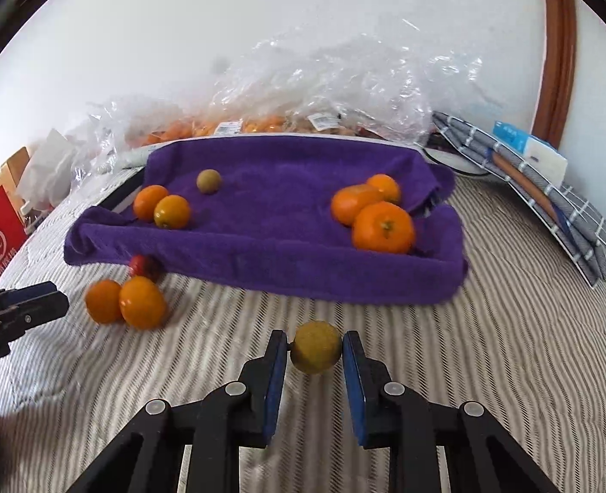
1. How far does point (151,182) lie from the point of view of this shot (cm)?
28.6
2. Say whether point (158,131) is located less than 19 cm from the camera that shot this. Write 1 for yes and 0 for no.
0
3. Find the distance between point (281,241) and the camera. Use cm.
15.4
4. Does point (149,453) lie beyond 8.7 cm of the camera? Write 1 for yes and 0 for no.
0
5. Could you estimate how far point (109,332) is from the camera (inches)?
5.7
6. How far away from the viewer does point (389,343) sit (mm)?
139
